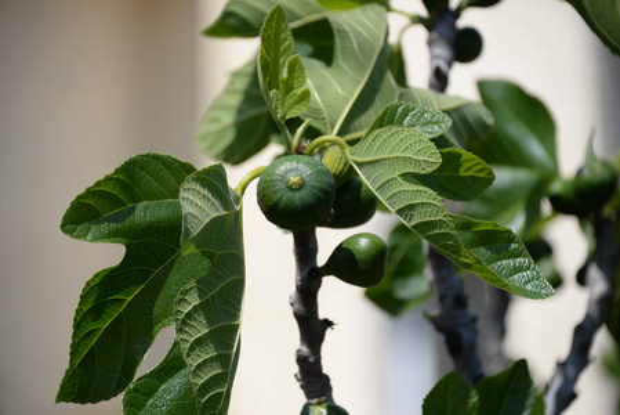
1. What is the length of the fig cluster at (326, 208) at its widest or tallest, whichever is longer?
about 7.8cm
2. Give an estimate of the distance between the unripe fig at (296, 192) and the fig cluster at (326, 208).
about 2.3cm
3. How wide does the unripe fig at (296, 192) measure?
about 3.7cm
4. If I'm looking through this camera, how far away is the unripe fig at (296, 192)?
about 61.2cm
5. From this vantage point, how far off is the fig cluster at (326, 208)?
about 62.8cm
